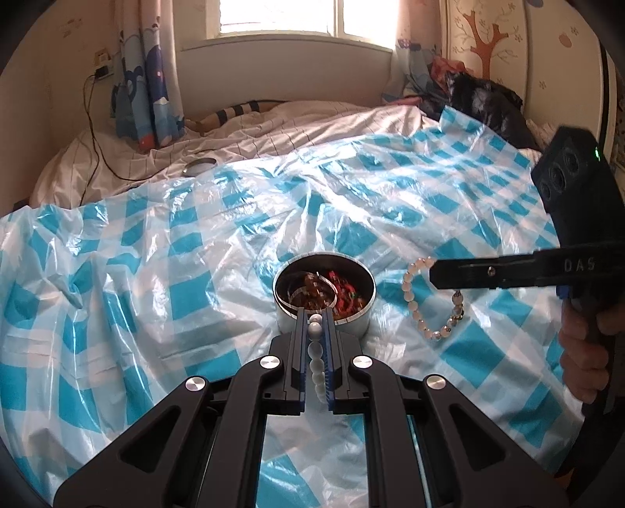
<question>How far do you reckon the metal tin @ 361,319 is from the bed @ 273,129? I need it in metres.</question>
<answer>distance from the metal tin @ 361,319 to the bed @ 273,129 is roughly 0.767 m</answer>
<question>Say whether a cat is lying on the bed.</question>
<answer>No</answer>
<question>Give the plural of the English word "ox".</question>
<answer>Oxen</answer>
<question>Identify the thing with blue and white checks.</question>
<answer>A plastic sheet</answer>
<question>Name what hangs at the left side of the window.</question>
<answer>A patterned curtain</answer>
